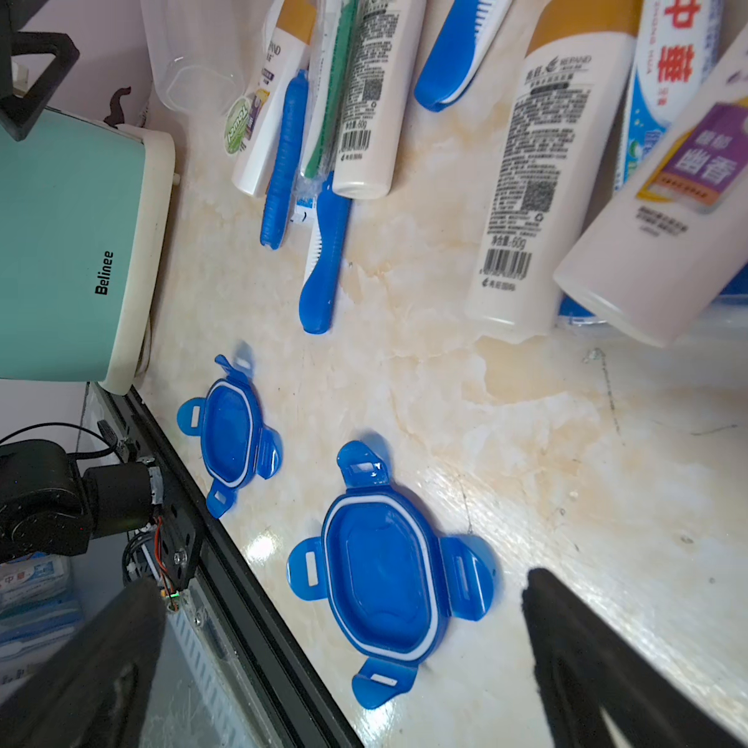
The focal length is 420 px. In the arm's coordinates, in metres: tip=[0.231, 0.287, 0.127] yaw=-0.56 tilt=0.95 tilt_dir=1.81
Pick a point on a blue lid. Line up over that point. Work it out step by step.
Blue lid: pixel (381, 569)
Going straight down, the gripper lands at: (542, 520)
Error right in the picture ≈ -0.091 m
Error up in the picture ≈ -0.038 m
Picture right, in the arm's axes = (cos(yaw), sin(yaw)) = (cos(-0.56), sin(-0.56)) = (0.847, -0.531)
Picture up, in the arm's axes = (-sin(yaw), cos(yaw)) = (0.531, 0.847)
Move = error right * picture right + error up * picture up = -0.091 * (0.847, -0.531) + (-0.038) * (0.531, 0.847) = (-0.097, 0.016) m
Goal = tip + move = (0.231, 0.287) + (-0.097, 0.016) = (0.134, 0.303) m
Length of the move = sqrt((-0.097)^2 + 0.016^2) = 0.098 m
Already lined up (within 0.02 m)? 0.098 >= 0.02, so no
